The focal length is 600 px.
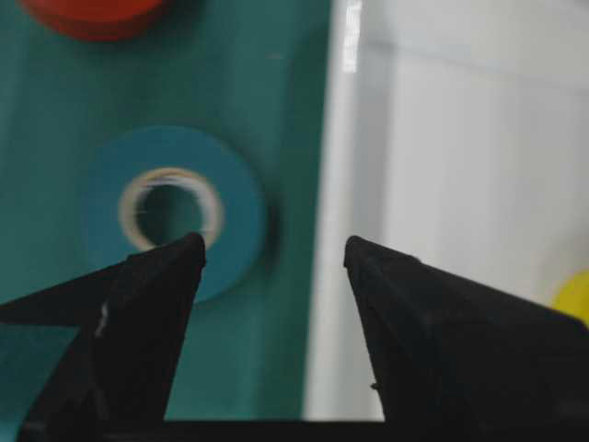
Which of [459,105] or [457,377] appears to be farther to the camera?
[459,105]

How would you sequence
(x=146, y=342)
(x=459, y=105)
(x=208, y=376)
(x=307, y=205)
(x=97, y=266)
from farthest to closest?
(x=459, y=105) > (x=307, y=205) > (x=208, y=376) > (x=97, y=266) > (x=146, y=342)

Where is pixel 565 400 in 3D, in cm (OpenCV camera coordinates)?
(3.6, 2.2, 7.9)

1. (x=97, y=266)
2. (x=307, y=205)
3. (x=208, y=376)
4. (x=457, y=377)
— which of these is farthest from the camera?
(x=307, y=205)

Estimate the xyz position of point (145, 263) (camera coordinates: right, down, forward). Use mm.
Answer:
(-29, 7, 122)

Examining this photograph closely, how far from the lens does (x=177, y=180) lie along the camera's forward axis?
24.6cm

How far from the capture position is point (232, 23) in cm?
27.1

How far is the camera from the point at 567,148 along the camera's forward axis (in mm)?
303

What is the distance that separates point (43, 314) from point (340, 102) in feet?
0.546

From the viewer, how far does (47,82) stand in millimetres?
247

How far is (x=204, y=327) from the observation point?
0.248 meters

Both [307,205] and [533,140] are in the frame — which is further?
[533,140]

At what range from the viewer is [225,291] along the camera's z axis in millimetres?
252

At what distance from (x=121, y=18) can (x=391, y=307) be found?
179mm

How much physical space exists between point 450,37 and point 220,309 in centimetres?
17.2

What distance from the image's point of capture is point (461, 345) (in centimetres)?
8.4

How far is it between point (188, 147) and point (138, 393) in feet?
0.459

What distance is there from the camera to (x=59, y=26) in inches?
9.50

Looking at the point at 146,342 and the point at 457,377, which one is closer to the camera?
the point at 457,377

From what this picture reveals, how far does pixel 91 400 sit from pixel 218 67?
20.7cm

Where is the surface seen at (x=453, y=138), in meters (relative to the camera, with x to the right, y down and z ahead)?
(0.078, -0.044, 0.288)

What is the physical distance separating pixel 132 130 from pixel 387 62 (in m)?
0.124

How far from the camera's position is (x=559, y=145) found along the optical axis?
11.88 inches
